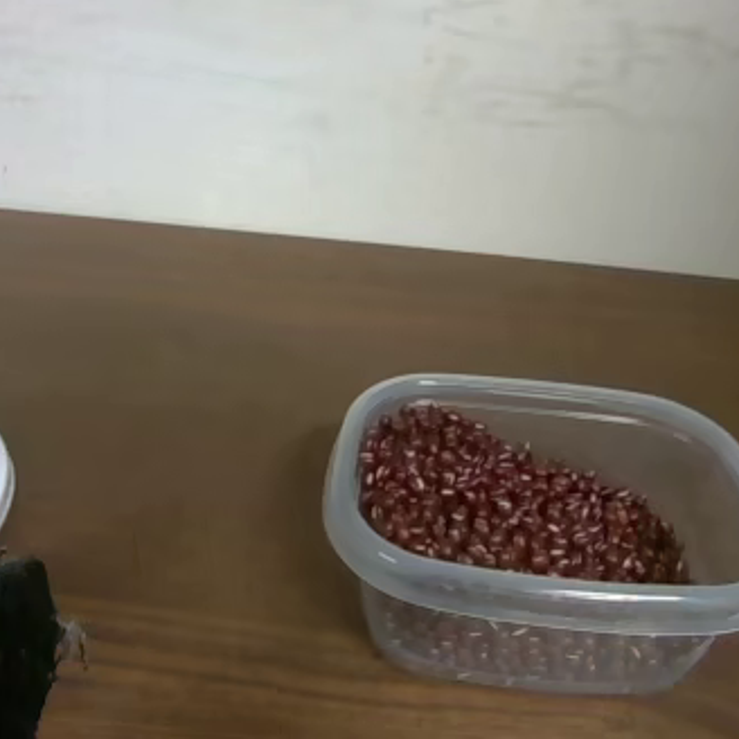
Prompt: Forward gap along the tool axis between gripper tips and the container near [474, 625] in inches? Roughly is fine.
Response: 4

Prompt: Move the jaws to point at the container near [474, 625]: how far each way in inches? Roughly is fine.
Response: right: 1, then down: 5

